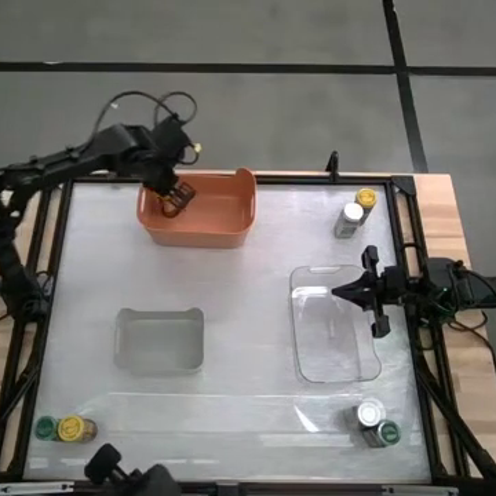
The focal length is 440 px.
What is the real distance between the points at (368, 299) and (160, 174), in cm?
48.0
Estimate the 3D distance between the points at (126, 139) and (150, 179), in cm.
13.6
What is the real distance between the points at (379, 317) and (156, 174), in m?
0.512
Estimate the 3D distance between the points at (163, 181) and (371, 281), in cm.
47.0
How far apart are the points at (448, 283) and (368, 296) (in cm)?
14.1
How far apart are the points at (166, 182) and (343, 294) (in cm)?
43.1
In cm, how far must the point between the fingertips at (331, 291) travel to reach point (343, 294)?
2.5
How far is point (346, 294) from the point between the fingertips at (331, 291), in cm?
3.0
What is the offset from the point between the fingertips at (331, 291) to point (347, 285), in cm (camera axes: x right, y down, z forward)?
3.1, -1.2, -0.7
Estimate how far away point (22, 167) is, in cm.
69.6
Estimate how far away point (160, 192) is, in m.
0.960
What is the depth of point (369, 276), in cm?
87.0
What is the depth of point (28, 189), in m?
0.690
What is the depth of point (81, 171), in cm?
74.2
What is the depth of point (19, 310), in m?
0.926
